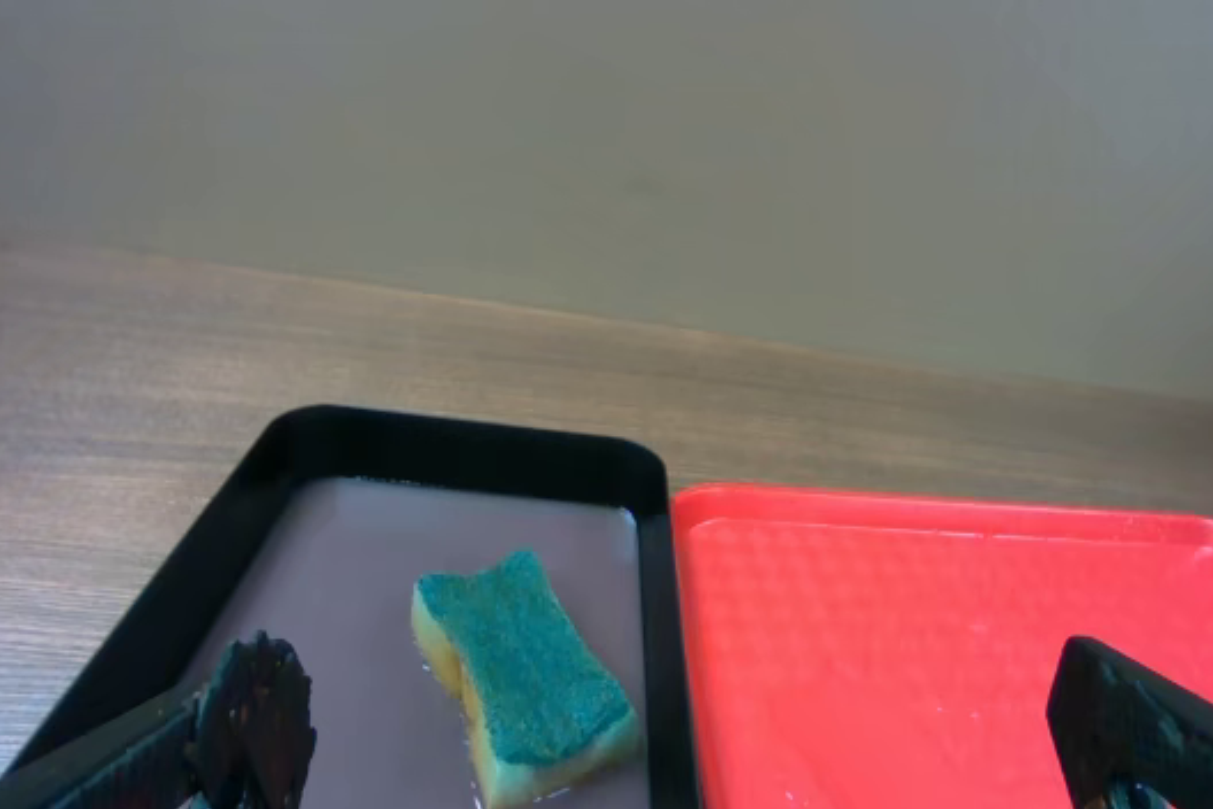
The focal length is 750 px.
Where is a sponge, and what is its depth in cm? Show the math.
Position in the image: (513, 665)
Endpoints: (454, 698), (584, 645)
Size in pixels = √((584 - 454)² + (698 - 645)²) = 140 px
Physical size ≈ 4.7 cm
Distance from the camera = focal length · physical size / size in pixels = 750 · 4.7 / 140 = 25.2 cm
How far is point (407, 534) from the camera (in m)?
0.342
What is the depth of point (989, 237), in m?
0.602
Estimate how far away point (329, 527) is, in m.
0.337
